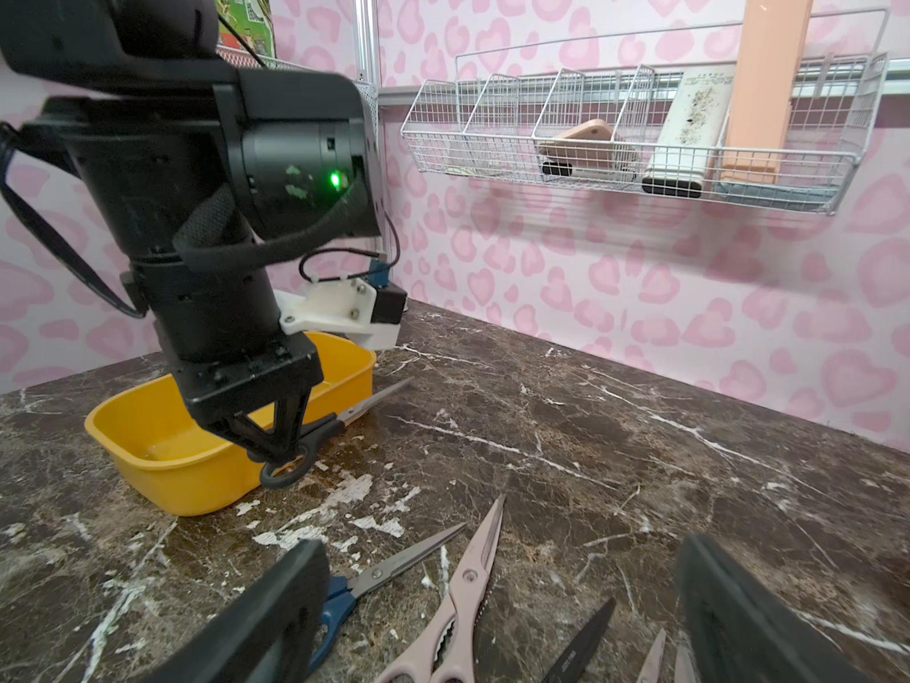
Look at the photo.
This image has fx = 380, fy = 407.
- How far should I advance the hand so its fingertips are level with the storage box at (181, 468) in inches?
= 6.4
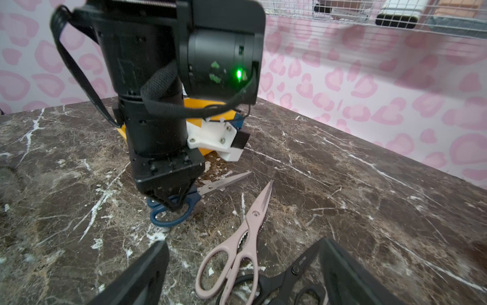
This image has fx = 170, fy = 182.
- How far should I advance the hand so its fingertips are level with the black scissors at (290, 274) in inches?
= 2.5
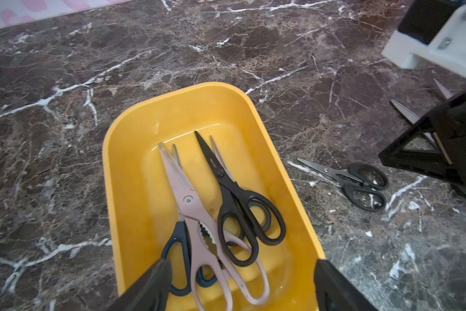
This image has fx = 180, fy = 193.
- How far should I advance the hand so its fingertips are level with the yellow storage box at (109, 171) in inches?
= 3.6
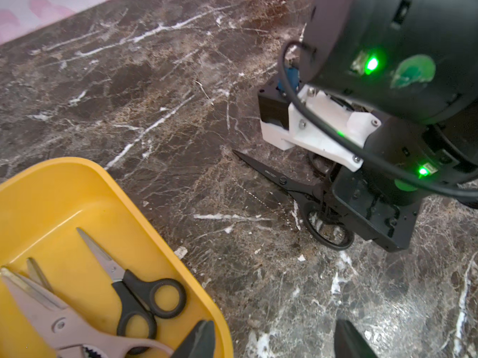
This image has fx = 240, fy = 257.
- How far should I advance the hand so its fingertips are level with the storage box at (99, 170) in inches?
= 5.3
